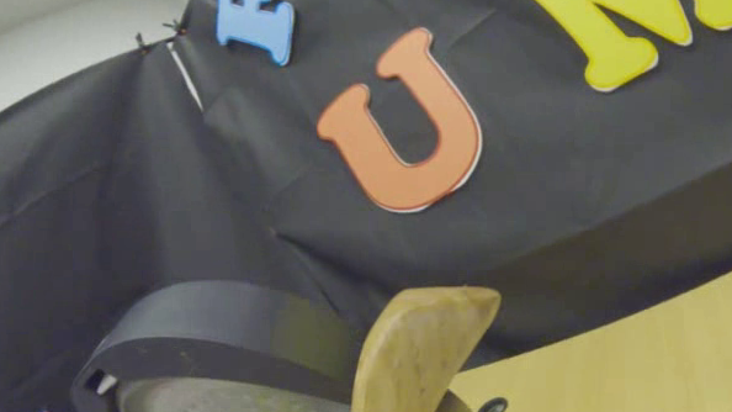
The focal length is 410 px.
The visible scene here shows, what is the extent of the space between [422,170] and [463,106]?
6.04 inches

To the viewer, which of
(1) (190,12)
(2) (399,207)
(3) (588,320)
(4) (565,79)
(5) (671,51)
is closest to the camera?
(5) (671,51)

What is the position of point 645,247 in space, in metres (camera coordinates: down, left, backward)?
(0.046, -0.428, -0.517)

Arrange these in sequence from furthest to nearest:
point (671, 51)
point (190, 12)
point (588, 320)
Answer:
point (190, 12), point (588, 320), point (671, 51)

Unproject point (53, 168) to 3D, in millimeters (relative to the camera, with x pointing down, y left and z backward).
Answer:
(-168, 777, -794)

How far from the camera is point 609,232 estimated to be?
0.542m

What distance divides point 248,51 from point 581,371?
3.394 ft

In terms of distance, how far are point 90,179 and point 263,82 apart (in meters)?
0.499

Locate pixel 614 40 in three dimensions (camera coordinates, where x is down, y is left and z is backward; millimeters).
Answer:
(-287, -328, -444)

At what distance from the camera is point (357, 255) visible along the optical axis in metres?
0.863

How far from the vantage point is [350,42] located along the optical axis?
73.6cm

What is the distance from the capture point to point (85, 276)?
80.3 cm

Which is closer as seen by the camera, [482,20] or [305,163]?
[482,20]

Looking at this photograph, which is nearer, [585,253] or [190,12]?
[585,253]

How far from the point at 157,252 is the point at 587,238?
0.905 meters

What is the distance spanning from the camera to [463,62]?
2.010 ft

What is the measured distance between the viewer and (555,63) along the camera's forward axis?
52.0 cm

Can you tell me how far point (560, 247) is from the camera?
0.598 meters

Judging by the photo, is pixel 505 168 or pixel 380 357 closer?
pixel 380 357

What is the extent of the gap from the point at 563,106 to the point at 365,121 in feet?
1.200

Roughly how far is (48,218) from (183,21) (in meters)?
0.764

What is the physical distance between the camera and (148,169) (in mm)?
936

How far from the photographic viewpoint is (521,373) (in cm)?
59.7
